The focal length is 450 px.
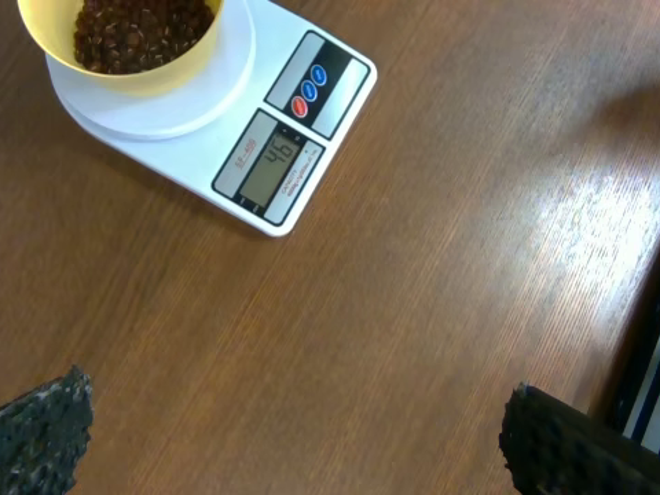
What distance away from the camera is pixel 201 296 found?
307mm

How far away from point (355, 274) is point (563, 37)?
26.5 cm

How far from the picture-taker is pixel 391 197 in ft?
1.102

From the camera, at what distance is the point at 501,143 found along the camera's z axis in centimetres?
35.3

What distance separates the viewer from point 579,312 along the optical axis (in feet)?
1.101

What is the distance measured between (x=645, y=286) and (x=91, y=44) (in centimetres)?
42.8

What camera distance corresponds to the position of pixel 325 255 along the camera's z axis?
32.2 cm

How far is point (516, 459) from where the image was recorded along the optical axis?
0.099m

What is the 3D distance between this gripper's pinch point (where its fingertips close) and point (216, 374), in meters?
0.222

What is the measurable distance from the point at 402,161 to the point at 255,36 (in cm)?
14.0

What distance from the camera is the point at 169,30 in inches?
11.06

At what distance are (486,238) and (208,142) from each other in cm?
21.3

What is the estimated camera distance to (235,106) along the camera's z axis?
0.310 metres

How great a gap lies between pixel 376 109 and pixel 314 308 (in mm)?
160

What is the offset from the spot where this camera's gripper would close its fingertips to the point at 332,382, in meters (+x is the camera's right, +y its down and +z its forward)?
(0.007, 0.059, 0.212)

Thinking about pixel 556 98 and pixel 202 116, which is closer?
pixel 202 116

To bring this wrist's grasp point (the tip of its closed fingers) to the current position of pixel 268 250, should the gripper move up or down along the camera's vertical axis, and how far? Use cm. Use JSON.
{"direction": "up", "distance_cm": 3.2}

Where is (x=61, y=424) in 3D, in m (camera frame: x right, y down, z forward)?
(-0.051, 0.033, 0.081)

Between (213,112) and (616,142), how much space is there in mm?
313

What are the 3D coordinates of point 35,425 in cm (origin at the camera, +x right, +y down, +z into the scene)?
(-5.1, 3.1, 7.3)

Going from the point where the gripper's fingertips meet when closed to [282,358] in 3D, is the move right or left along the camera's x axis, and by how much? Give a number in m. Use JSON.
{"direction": "left", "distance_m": 0.027}

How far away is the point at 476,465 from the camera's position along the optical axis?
30.8cm

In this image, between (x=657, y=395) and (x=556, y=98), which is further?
(x=556, y=98)

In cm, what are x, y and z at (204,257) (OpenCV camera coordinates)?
(-9.0, 0.7, 31.2)

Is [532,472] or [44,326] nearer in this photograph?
[532,472]

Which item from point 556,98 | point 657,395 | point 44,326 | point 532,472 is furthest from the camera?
point 556,98

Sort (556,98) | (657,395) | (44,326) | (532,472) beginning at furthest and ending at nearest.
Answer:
(556,98), (657,395), (44,326), (532,472)
